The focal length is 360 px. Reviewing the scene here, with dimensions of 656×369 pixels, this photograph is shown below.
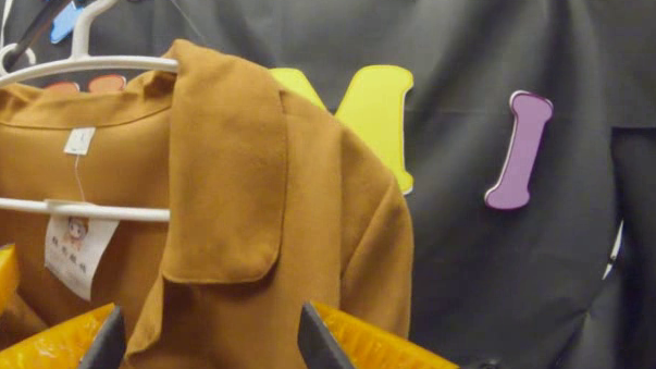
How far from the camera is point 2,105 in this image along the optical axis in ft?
0.51

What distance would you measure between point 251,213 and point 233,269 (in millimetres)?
31

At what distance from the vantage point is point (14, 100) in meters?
0.16

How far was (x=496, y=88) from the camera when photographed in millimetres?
704

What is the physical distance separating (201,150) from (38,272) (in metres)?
0.18

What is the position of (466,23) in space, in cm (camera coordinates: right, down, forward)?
(35.4, -39.8, 69.2)

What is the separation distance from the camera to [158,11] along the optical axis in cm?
70.2

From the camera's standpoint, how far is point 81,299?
196 millimetres

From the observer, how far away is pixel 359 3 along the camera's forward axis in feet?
2.31

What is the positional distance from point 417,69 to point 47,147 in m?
0.71

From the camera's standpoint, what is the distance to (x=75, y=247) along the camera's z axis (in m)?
0.18

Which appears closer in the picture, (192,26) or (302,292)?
(302,292)

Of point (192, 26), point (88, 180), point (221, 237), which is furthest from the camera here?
point (192, 26)

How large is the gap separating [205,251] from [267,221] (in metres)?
0.04

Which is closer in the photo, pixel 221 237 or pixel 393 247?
pixel 221 237

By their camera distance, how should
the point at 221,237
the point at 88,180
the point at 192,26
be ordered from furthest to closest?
the point at 192,26 > the point at 88,180 > the point at 221,237

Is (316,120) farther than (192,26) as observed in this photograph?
No

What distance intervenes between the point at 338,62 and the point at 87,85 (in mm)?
645

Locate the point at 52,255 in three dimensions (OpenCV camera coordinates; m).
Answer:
(-0.185, 0.060, 0.183)

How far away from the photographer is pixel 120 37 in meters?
0.71

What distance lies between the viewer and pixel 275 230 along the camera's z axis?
0.17 metres

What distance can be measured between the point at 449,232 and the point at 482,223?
87mm

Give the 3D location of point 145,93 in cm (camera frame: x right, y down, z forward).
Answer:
(-10.8, -6.4, 18.4)
